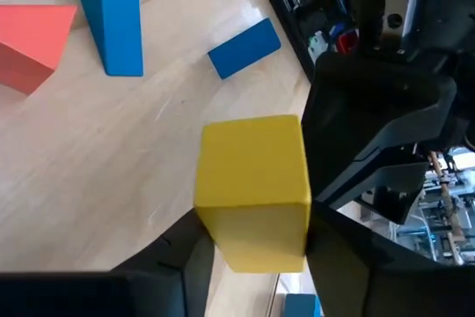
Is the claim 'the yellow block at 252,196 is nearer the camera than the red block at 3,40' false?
no
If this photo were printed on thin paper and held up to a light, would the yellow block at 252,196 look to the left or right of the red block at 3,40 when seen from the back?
left
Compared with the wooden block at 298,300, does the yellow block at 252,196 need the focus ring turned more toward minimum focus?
yes
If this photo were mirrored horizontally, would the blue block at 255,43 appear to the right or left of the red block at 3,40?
left
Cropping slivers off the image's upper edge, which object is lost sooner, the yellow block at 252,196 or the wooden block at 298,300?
the yellow block
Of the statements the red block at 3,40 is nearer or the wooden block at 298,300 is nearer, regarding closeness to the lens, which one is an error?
the wooden block is nearer
